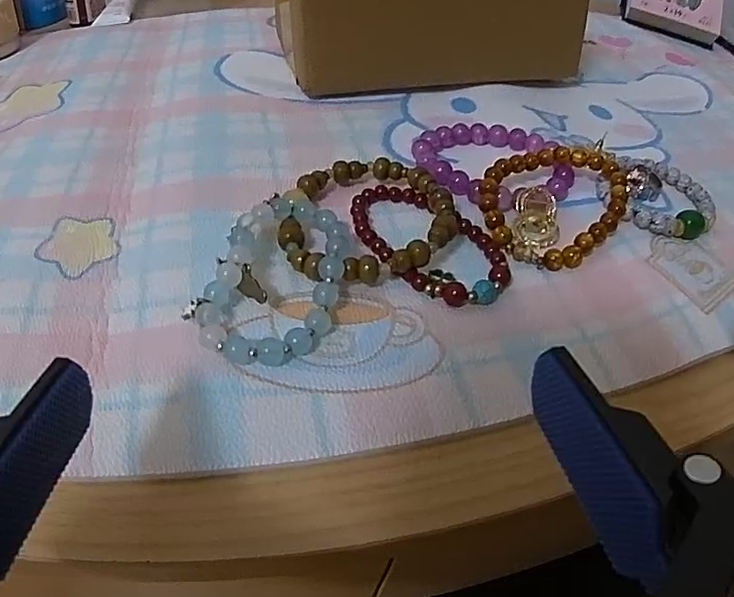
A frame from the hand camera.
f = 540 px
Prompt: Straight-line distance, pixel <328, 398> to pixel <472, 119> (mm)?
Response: Just about 185 millimetres.

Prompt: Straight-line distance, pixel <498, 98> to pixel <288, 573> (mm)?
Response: Just about 259 millimetres.

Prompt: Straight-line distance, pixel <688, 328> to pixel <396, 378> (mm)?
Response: Just about 109 millimetres.

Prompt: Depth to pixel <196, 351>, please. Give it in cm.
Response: About 15.5 centimetres from the camera.

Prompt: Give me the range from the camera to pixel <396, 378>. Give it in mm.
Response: I'd say 155 millimetres.

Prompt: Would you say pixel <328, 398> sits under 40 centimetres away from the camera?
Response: Yes.

